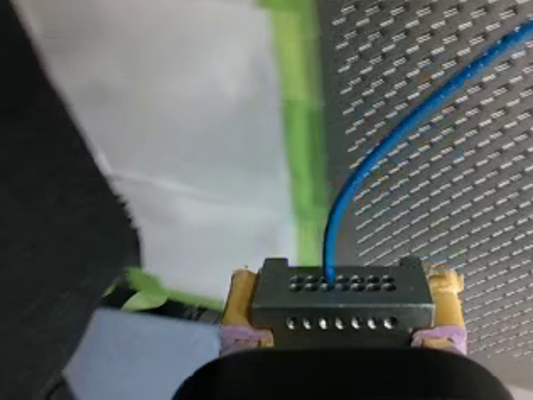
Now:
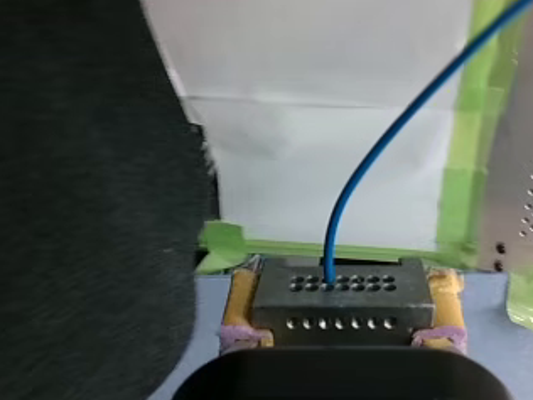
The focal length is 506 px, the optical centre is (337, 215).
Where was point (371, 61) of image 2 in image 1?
[228, 172]
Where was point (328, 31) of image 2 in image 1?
[193, 146]
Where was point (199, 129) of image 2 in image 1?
[124, 202]
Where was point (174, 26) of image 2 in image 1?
[94, 125]
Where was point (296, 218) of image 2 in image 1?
[197, 278]
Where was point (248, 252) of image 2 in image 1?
[169, 296]
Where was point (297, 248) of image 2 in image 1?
[203, 302]
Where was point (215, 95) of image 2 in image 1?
[130, 176]
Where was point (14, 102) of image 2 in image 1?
out of view
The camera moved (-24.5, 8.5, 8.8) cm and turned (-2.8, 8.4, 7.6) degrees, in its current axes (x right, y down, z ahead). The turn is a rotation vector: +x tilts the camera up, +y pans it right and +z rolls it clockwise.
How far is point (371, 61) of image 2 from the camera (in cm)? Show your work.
Match in image 1: (228, 172)
Lens distortion: small
With the camera's turn undone = (228, 172) rotated by (2.8, -8.4, -7.6) degrees = (140, 165)
Shift in x = 140 - 371 = -231 px
Pixels from centre = 140 - 337 = -197 px
Depth = (focal length × move right - pixels from centre × move ahead) / shift = (506 × (-24.5) - (-197) × 8.8) / (-231) = (-12397 - (-1733.6)) / (-231) = -10663.4 / (-231) = 46.2 cm
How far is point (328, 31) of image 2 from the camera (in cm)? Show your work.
Match in image 1: (193, 146)
Lens distortion: small
With the camera's turn undone = (193, 146) rotated by (2.8, -8.4, -7.6) degrees = (97, 142)
Shift in x = 97 - 328 = -231 px
Pixels from centre = 97 - 337 = -240 px
Depth = (focal length × move right - pixels from centre × move ahead) / shift = (506 × (-24.5) - (-240) × 8.8) / (-231) = (-12397 - (-2112)) / (-231) = -10285 / (-231) = 44.5 cm
